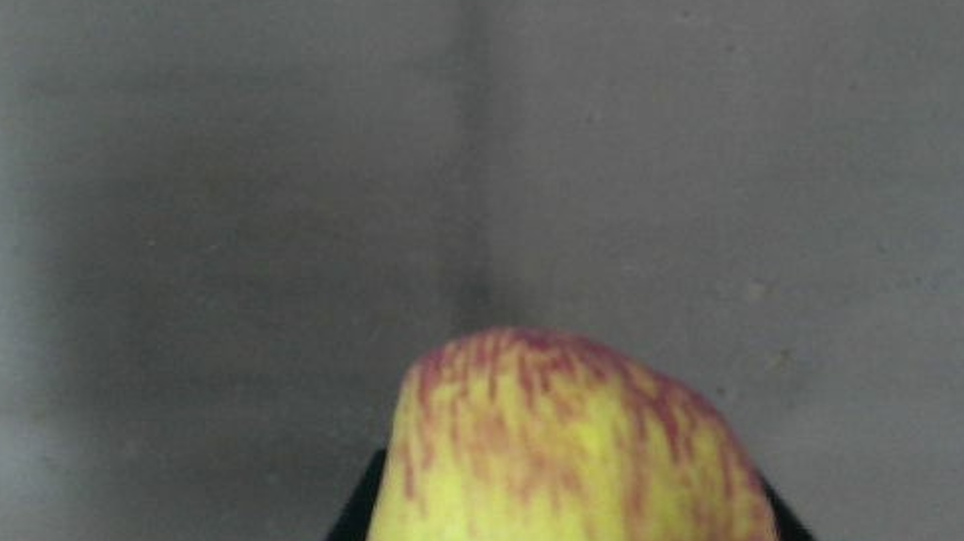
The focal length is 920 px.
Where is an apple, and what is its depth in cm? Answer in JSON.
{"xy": [573, 526], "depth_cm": 10.9}
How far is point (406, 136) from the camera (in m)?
0.154
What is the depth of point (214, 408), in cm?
16.5
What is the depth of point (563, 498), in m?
0.110
